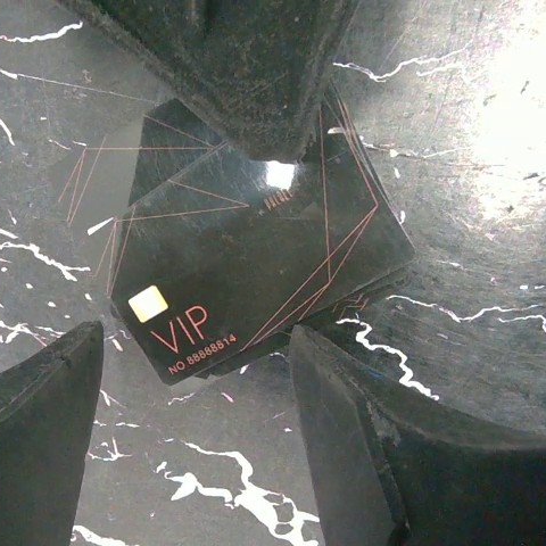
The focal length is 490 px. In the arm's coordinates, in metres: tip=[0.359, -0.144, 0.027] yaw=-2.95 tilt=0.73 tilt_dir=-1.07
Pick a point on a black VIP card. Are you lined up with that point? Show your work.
Black VIP card: at (232, 243)
Spot straight below the gripper: (196, 333)
Gap right in the image ≈ 0.010 m
Gap up in the image ≈ 0.028 m
Image right, in the arm's axes = (cos(yaw), sin(yaw)) = (cos(-2.95), sin(-2.95)) = (-0.982, -0.190)
Image up, in the arm's axes = (-sin(yaw), cos(yaw)) = (0.190, -0.982)
Move = gap right · image right + gap up · image up = 0.010 · (-0.982, -0.190) + 0.028 · (0.190, -0.982) = (-0.005, -0.029) m
Goal = tip + move = (0.359, -0.144) + (-0.005, -0.029) = (0.354, -0.173) m
Distance to move = √((-0.005)² + (-0.029)²) = 0.029 m
Lined up (within 0.02 m)? 0.029 ≥ 0.02, so no
